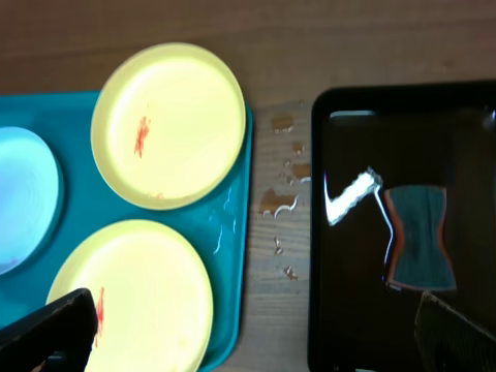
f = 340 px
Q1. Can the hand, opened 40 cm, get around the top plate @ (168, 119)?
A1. yes

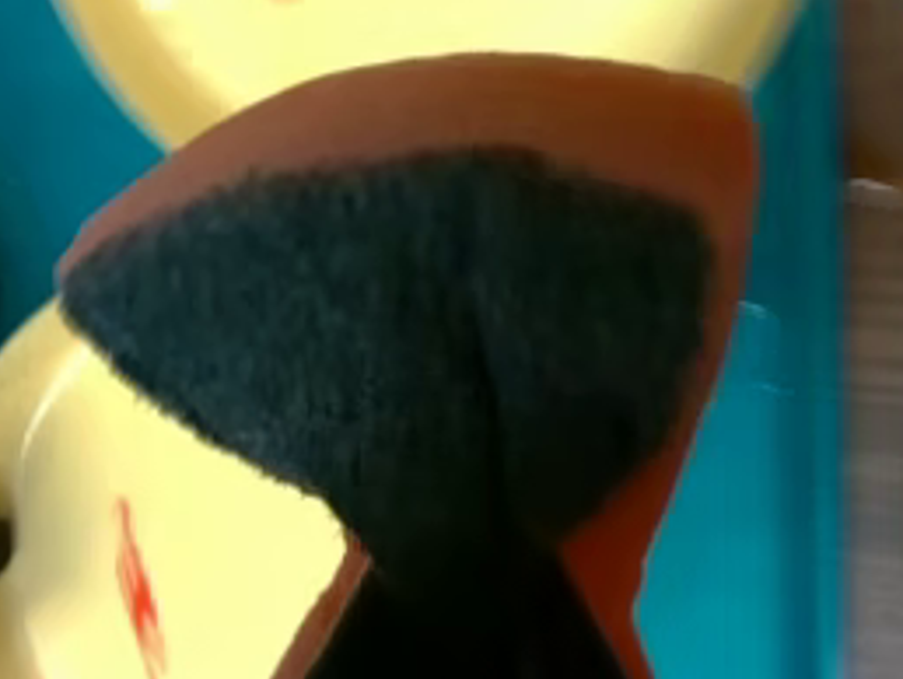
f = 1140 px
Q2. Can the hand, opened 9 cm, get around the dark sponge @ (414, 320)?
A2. yes

